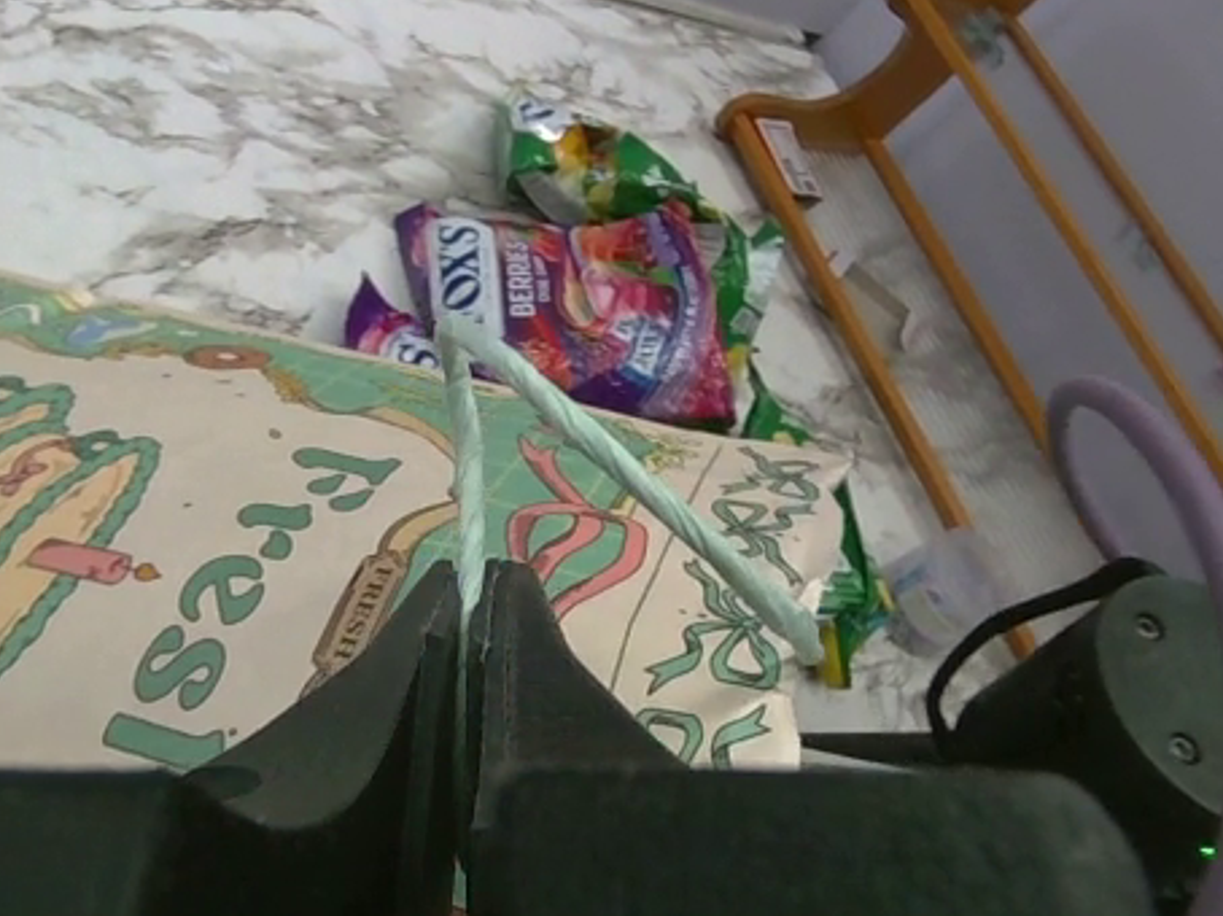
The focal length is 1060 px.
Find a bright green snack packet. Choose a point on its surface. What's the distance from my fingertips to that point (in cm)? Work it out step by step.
Where the fingertips would meet: at (475, 585), depth ≈ 14.9 cm
Bright green snack packet: at (575, 168), depth ≈ 56.4 cm
Ahead = object depth - fingertip depth = 56.4 - 14.9 = 41.5 cm
Right of the fingertips ≈ 3.3 cm
Down from the fingertips ≈ -17.1 cm
Total distance = √(ahead² + right² + down²) = √(41.5² + 3.3² + (-17.1)²) = 45.0 cm
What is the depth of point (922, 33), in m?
0.692
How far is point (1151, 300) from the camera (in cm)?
69.3
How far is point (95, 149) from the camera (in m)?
0.476
